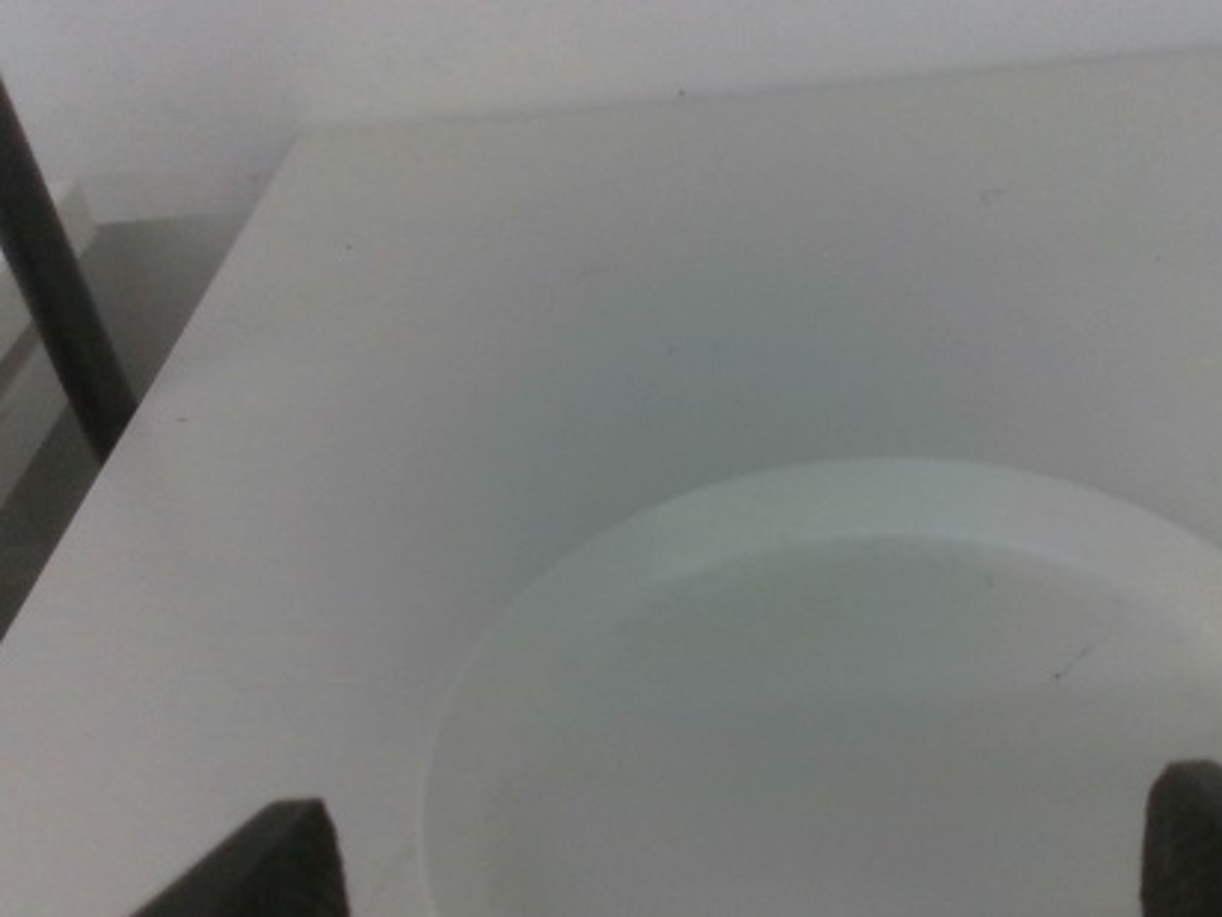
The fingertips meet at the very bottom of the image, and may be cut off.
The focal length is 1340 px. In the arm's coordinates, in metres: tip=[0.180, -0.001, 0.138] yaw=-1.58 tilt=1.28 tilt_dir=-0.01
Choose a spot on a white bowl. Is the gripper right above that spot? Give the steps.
White bowl: at (917, 743)
Spot straight below the gripper: below the image
Error right in the image ≈ 0.036 m
Error up in the image ≈ 0.123 m
Image right, in the arm's axes = (cos(yaw), sin(yaw)) = (cos(-1.58), sin(-1.58)) = (-0.009, -1.000)
Image up, in the arm's axes = (-sin(yaw), cos(yaw)) = (1.000, -0.009)
Move = error right × image right + error up × image up = 0.036 × (-0.009, -1.000) + 0.123 × (1.000, -0.009) = (0.123, -0.037) m
Target = tip + move = (0.180, -0.001) + (0.123, -0.037) = (0.303, -0.038) m
Length of the move = √(0.123² + (-0.037)²) = 0.128 m
Lined up (within 0.02 m)? 0.128 ≥ 0.02, so no
